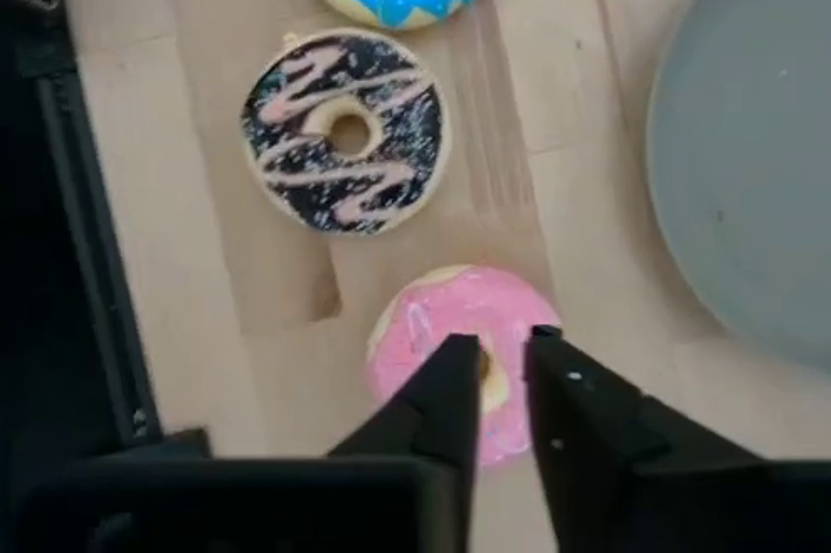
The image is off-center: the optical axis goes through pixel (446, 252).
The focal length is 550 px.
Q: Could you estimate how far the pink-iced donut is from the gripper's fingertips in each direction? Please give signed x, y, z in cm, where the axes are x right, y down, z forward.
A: (-0.2, 0.0, 10.8)
